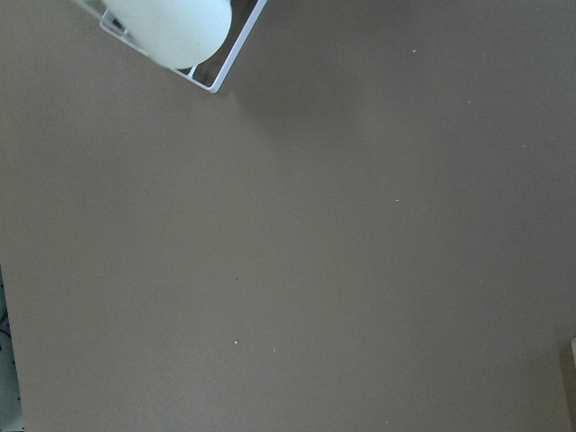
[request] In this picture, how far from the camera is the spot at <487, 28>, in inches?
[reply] 14.3 inches
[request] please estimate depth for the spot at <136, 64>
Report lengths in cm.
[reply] 41.4 centimetres
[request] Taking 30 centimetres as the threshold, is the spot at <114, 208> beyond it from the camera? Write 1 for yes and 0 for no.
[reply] 1
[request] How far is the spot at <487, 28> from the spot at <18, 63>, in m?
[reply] 0.460 metres
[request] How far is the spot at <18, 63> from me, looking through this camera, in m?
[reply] 0.434 metres
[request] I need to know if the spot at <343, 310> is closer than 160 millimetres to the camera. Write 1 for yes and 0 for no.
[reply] 0
